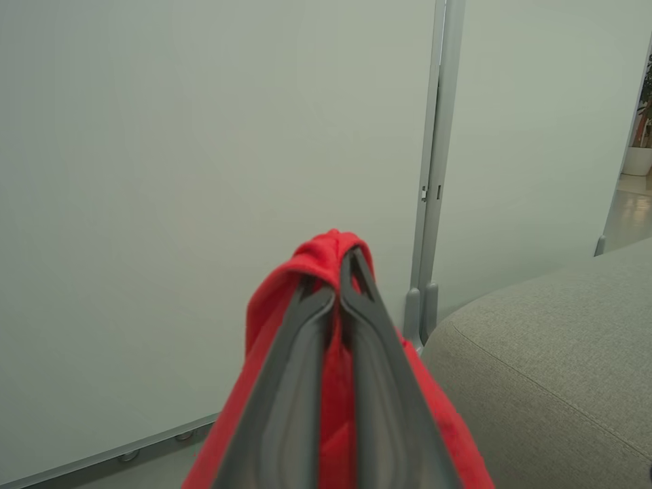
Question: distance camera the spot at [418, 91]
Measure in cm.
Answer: around 67.3 cm

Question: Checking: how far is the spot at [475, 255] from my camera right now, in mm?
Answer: around 931 mm

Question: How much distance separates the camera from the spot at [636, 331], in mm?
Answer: around 449 mm

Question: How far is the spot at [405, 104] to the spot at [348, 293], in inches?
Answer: around 26.7 in

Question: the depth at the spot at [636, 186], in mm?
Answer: around 3613 mm

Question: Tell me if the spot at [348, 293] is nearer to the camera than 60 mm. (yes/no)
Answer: no

